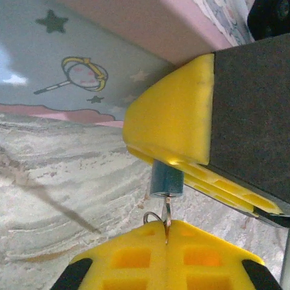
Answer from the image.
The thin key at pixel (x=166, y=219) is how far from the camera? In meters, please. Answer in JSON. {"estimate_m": 0.086}
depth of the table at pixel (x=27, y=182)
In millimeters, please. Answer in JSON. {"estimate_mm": 103}
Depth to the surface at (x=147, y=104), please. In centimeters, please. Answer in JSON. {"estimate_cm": 8.3}
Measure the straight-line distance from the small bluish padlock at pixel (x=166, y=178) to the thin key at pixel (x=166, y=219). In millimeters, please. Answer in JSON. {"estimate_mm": 15}
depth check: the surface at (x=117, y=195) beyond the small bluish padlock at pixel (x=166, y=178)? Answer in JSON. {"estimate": true}
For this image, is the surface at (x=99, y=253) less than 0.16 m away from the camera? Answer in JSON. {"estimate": true}
